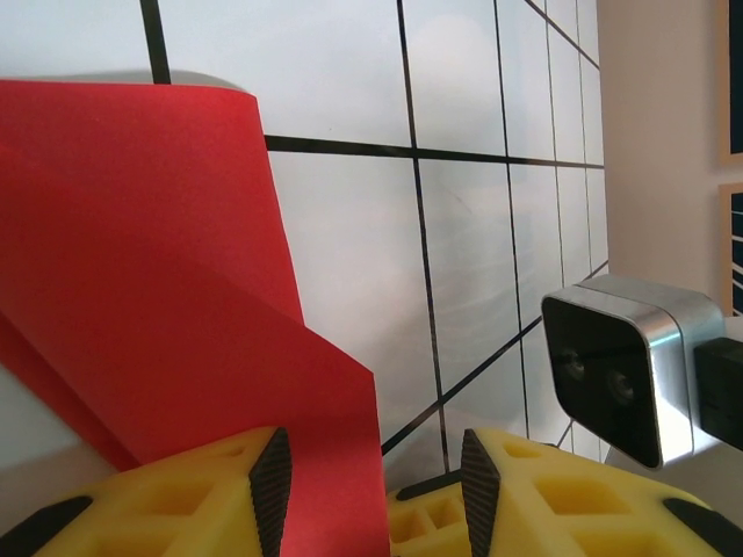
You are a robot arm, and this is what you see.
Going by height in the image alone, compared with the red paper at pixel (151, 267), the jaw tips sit lower.
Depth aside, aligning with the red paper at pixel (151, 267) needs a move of 4.3 centimeters to the left and 3.6 centimeters up.
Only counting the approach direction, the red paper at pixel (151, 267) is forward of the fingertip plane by 1.1 centimeters.
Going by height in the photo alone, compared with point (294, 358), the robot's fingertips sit lower.
